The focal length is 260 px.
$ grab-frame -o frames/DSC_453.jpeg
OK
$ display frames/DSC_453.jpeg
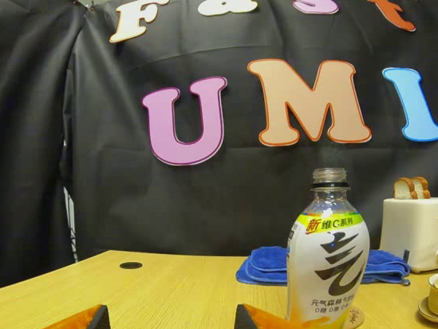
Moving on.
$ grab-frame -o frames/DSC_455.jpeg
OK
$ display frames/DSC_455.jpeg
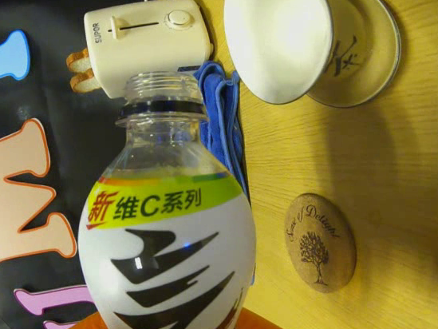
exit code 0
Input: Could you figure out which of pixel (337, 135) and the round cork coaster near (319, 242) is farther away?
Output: round cork coaster near (319, 242)
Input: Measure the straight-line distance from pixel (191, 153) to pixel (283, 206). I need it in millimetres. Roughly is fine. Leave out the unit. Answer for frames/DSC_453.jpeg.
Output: 355
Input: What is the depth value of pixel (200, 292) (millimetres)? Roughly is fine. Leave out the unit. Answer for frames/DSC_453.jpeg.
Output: 402
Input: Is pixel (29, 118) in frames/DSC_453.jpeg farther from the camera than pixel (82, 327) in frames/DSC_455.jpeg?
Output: yes
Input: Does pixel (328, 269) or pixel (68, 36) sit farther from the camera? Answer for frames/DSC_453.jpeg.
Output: pixel (68, 36)
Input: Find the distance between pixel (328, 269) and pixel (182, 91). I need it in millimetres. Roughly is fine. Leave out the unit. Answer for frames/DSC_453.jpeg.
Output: 856
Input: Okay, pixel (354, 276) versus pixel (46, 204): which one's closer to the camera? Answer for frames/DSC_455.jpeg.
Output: pixel (354, 276)
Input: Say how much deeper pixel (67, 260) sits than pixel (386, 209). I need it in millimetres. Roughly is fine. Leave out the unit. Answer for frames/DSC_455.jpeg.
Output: 386
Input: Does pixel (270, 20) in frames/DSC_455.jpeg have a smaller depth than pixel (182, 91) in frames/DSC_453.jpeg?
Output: yes
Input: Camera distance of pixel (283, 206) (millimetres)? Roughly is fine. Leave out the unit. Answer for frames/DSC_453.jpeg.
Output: 769
